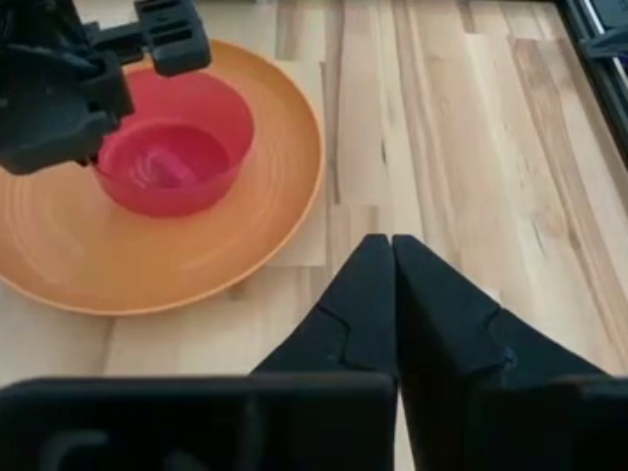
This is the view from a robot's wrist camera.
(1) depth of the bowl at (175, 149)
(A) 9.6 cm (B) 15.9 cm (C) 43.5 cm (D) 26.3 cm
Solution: C
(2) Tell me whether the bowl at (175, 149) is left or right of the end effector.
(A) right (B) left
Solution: B
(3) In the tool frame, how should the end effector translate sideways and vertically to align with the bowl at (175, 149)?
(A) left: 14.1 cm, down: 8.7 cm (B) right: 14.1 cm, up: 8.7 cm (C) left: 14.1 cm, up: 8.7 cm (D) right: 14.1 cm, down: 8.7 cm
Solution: A
